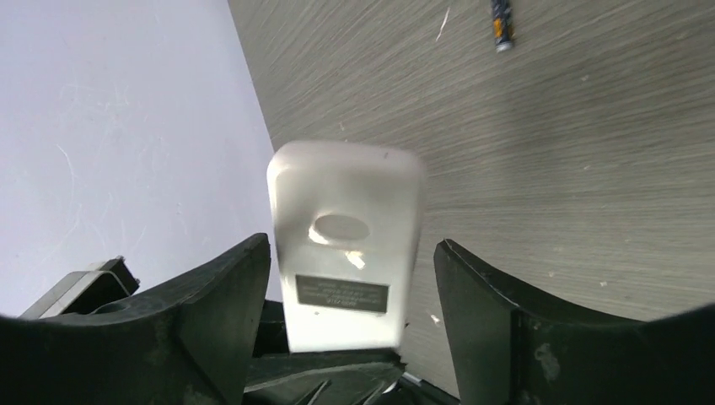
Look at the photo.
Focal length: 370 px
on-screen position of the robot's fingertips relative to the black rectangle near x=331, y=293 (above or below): Above.
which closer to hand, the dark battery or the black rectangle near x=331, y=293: The black rectangle.
